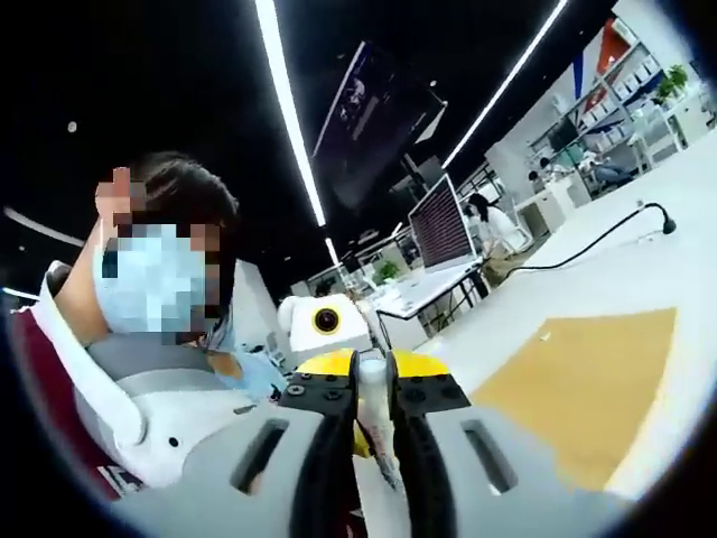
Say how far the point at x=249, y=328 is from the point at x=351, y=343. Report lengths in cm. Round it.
415
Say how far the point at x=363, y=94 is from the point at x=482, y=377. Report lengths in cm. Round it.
82
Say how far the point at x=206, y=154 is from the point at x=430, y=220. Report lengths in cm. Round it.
260
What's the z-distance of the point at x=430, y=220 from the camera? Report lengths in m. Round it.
0.78
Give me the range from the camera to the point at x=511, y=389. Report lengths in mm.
198
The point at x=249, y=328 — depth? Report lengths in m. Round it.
3.59
